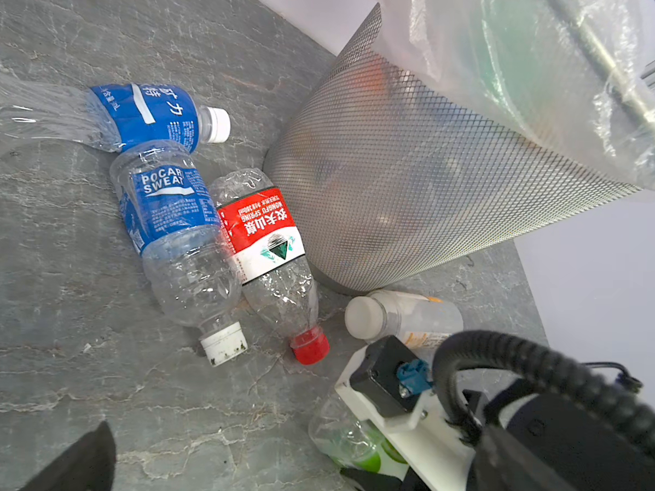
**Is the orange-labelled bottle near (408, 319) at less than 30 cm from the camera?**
No.

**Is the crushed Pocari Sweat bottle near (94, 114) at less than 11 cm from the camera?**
No.

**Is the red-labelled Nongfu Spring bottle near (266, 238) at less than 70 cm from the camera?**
Yes.

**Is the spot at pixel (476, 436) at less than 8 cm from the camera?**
No.

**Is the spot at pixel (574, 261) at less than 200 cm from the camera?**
Yes.

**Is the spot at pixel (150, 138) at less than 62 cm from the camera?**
Yes.

